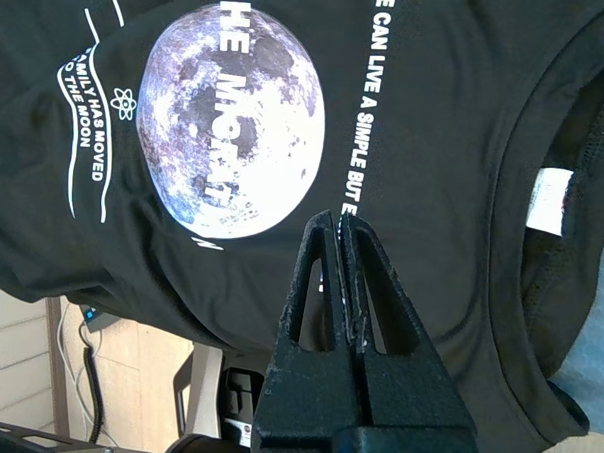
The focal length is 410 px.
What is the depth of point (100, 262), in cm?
32.3
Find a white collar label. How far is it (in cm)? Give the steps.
Location: (550, 201)
Endpoints: (543, 231), (554, 168)
Apparent size = √((554 − 543)² + (231 − 168)²) = 64 px
True size ≈ 2.7 cm
Distance = focal length × true size ÷ apparent size = 410 × 2.7 ÷ 64 = 17.3 cm
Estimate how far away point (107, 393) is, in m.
1.342
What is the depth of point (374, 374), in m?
0.079
